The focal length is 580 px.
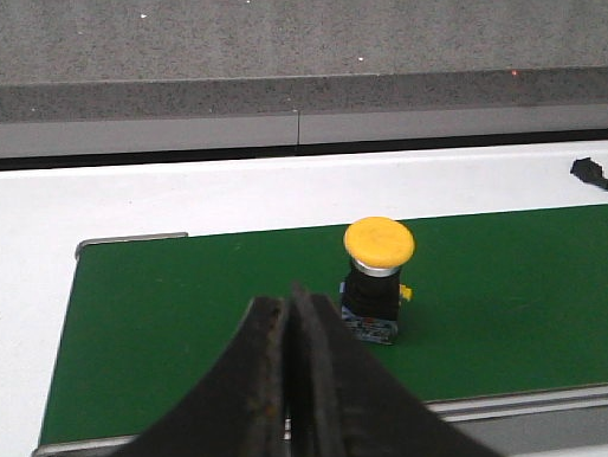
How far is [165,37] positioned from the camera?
0.598 metres

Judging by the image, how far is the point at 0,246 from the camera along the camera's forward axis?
1.647 feet

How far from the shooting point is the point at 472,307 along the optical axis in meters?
0.381

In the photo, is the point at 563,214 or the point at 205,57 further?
the point at 205,57

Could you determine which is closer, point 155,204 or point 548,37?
point 155,204

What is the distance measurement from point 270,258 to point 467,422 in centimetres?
16.1

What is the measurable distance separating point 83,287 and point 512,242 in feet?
0.988

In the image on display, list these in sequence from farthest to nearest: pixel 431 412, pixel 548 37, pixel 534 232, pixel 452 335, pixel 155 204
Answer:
pixel 548 37 > pixel 155 204 > pixel 534 232 > pixel 452 335 > pixel 431 412

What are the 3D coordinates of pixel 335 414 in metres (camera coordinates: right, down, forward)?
(0.004, 0.023, 0.075)

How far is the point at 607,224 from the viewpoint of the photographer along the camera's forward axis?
44.1cm

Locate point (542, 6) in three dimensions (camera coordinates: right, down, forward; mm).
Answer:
(272, -254, 665)

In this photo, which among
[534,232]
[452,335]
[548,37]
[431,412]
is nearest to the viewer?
[431,412]

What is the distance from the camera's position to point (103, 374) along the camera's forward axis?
1.106ft

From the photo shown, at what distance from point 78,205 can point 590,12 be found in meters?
0.593

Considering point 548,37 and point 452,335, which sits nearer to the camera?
point 452,335

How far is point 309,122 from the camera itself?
594 mm

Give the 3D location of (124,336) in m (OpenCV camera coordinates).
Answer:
(-0.110, 0.066, 0.357)

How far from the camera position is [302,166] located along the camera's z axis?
23.69 inches

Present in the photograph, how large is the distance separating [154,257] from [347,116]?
275 mm

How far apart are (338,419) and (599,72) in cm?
61.8

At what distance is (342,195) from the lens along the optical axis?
567 millimetres

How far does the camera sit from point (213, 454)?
64 millimetres

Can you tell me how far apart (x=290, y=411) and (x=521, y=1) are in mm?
682
